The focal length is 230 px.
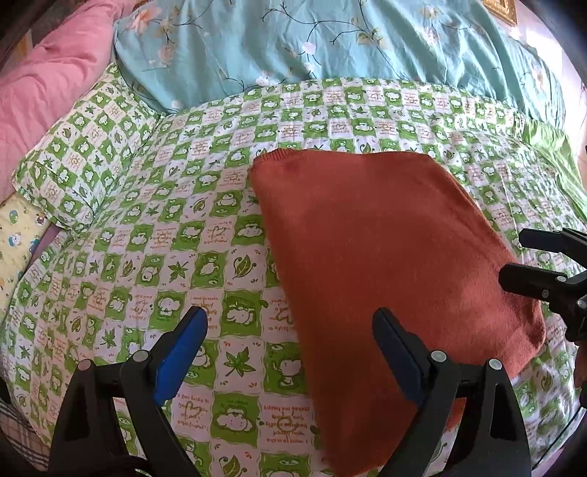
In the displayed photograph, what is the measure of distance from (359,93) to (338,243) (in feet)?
1.122

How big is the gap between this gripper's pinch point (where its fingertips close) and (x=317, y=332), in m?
0.031

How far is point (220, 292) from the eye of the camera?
20.2 centimetres

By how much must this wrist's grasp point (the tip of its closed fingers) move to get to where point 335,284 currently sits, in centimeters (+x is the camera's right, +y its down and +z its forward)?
(3.3, -0.8, 2.3)

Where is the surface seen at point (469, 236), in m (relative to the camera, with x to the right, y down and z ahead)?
(0.168, -0.009, 0.162)

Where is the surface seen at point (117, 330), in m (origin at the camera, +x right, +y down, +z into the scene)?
(-0.185, 0.090, 0.181)

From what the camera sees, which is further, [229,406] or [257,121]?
[257,121]

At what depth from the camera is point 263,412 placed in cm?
13.7

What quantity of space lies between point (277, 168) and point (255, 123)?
0.162 metres

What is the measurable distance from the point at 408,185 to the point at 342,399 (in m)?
0.209

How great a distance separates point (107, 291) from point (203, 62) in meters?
0.444

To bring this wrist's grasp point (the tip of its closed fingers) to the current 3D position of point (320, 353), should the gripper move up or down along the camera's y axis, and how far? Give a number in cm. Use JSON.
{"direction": "down", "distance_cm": 3.5}

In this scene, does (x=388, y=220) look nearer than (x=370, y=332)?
No

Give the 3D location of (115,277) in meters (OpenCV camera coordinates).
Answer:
(-0.219, 0.038, 0.223)

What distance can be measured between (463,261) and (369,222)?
9.3 cm

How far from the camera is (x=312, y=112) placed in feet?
1.121

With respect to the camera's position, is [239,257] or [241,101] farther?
[241,101]

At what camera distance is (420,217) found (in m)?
0.181

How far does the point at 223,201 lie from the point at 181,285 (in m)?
0.118

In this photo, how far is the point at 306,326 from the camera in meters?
0.149

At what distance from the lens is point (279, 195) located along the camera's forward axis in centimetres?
21.9

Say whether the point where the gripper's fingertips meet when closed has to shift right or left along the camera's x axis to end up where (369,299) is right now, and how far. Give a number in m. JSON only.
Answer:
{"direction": "right", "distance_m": 0.055}

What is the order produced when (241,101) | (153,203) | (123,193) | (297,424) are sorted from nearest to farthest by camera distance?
(297,424)
(153,203)
(123,193)
(241,101)

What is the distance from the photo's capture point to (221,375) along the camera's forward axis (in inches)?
6.14

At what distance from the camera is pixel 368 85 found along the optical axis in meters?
0.332

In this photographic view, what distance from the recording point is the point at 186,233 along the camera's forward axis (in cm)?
25.3

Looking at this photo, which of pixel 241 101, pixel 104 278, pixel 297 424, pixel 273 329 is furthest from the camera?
pixel 241 101
